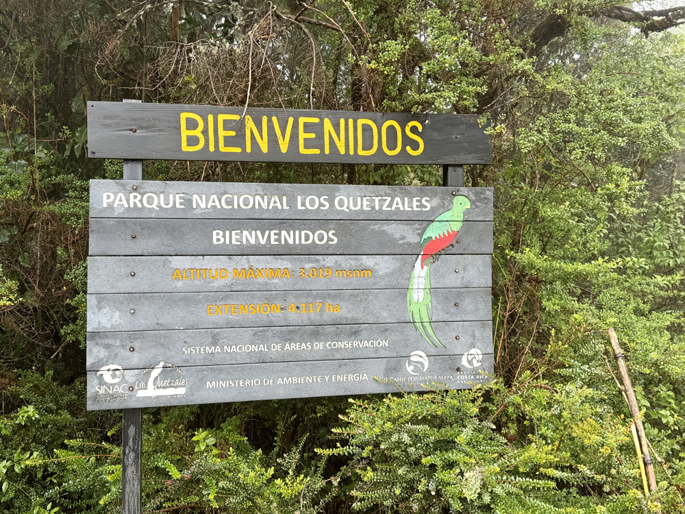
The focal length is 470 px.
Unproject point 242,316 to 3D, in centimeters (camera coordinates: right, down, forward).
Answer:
(-57, 34, 266)

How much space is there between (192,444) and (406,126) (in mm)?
2540

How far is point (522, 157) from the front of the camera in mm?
3641

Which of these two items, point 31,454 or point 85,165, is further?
point 85,165

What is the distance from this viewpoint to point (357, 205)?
2818mm

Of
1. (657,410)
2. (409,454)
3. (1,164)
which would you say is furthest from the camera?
(1,164)

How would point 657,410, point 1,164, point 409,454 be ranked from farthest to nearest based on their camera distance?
point 1,164 → point 657,410 → point 409,454

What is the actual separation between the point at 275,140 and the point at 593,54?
11.0 ft

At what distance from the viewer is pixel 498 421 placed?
119 inches

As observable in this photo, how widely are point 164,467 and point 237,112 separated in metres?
2.11

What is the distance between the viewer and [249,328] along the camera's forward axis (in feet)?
8.77

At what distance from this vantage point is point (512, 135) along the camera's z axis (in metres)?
3.60

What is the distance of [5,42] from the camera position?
4.35 metres

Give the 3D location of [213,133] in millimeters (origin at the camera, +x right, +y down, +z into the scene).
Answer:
(-747, -711, 2699)

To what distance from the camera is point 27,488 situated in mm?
2938

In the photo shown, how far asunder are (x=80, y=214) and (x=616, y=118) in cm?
388

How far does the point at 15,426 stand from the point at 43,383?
0.40 metres

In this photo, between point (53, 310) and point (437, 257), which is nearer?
point (437, 257)

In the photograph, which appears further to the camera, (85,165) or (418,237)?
(85,165)

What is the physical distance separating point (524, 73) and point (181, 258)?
2.57m

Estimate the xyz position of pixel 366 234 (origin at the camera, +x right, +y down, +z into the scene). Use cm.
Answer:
(14, -13, 282)

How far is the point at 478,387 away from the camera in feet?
8.66

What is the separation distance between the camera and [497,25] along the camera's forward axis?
10.6ft
